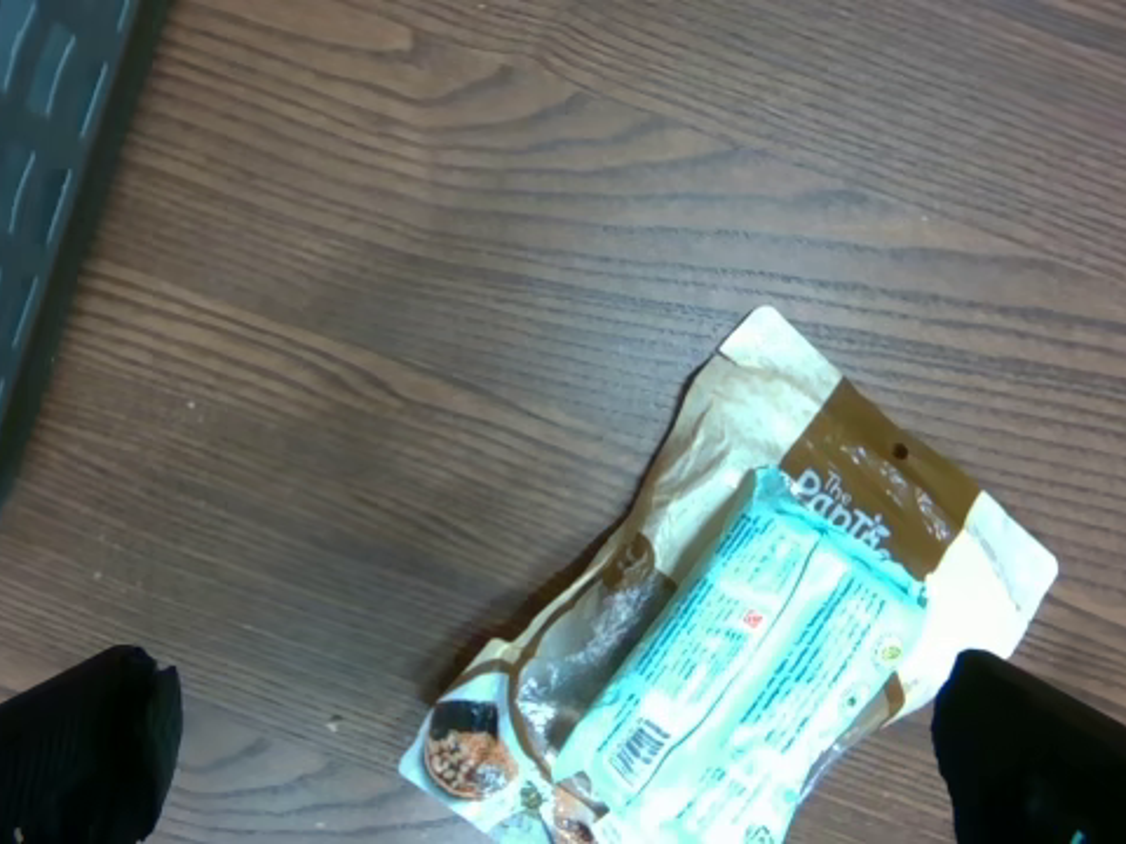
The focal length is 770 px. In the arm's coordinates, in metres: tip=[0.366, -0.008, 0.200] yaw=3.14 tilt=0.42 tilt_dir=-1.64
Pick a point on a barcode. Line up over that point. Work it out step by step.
Barcode: pixel (639, 751)
Going straight down, the gripper lands at: (513, 489)
Error right in the image ≈ 0.042 m
Error up in the image ≈ -0.082 m
Image right, in the arm's axes = (cos(yaw), sin(yaw)) = (cos(3.14), sin(3.14)) = (-1.000, 0.002)
Image up, in the arm's axes = (-sin(yaw), cos(yaw)) = (-0.002, -1.000)
Move = error right × image right + error up × image up = 0.042 × (-1.000, 0.002) + (-0.082) × (-0.002, -1.000) = (-0.042, 0.082) m
New position = tip + move = (0.366, -0.008) + (-0.042, 0.082) = (0.324, 0.074) m
Distance to move = √((-0.042)² + 0.082²) = 0.092 m
Lined up to begin with (within 0.02 m)? 0.092 ≥ 0.02, so no
